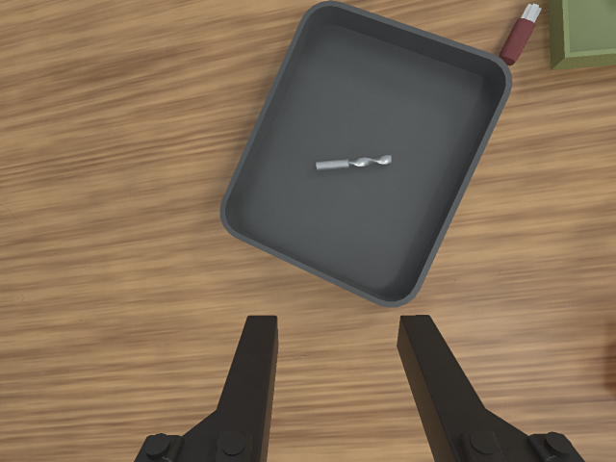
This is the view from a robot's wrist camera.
Distance of the tray at pixel <354, 114> relative to the plug at pixel <520, 35>?
(A) 15.3cm (B) 72.6cm (C) 33.3cm
Answer:
(A) 15.3cm
How far from the camera would you say the plug at pixel <520, 35> is?
(A) 68.3cm (B) 150.2cm (C) 31.1cm (D) 330.2cm
Answer:
(C) 31.1cm
Taking depth into account, what's the distance between the spot at pixel <379, 401> and the spot at pixel <361, 231>?
(A) 10.3cm (B) 15.7cm
Answer:
(B) 15.7cm
